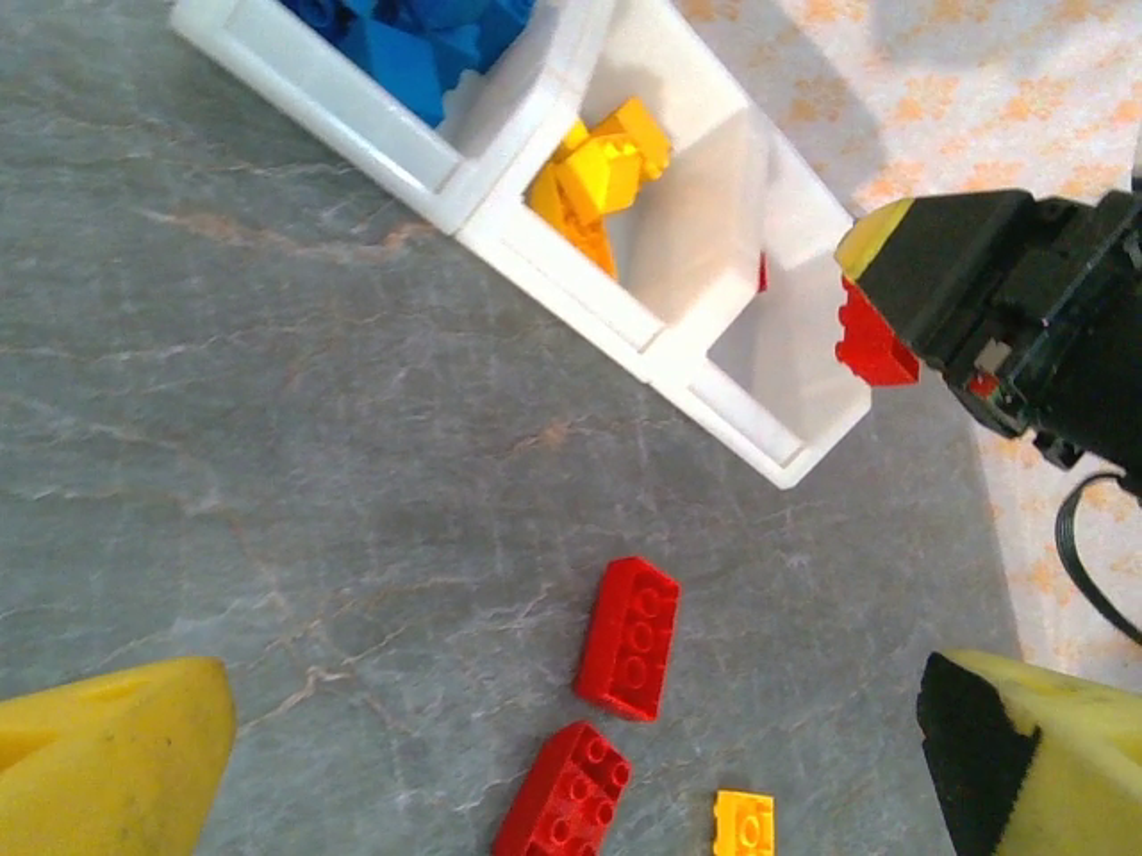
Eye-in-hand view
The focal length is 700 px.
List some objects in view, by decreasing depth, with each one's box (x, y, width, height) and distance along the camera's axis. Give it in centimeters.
1. yellow toy brick: [592, 98, 79, 84]; 39.4 cm
2. yellow toy brick: [528, 162, 89, 116]; 34.9 cm
3. yellow toy brick: [553, 119, 38, 43]; 34.2 cm
4. white plastic bin: [457, 0, 414, 487]; 33.5 cm
5. yellow toy brick: [555, 136, 87, 89]; 33.5 cm
6. blue toy brick: [426, 25, 54, 66]; 31.5 cm
7. blue toy brick: [339, 20, 105, 107]; 28.9 cm
8. white plastic bin: [171, 0, 443, 234]; 27.9 cm

